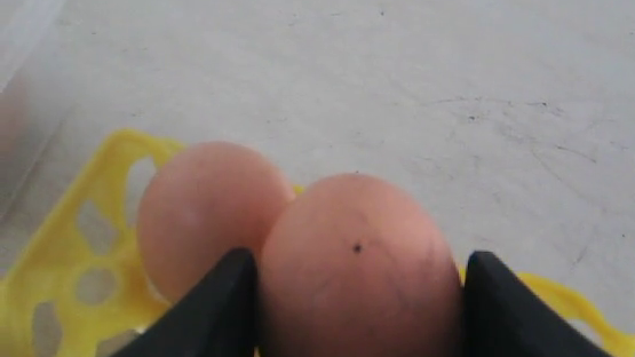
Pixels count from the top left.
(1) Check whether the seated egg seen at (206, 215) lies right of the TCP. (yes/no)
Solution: no
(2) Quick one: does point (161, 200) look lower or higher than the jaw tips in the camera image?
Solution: Point (161, 200) is higher in the camera image.
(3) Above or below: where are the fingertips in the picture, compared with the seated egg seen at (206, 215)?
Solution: In the picture, the fingertips are below the seated egg seen at (206, 215).
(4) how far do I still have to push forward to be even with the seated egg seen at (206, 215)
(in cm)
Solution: About 1.8 centimeters along the axis.
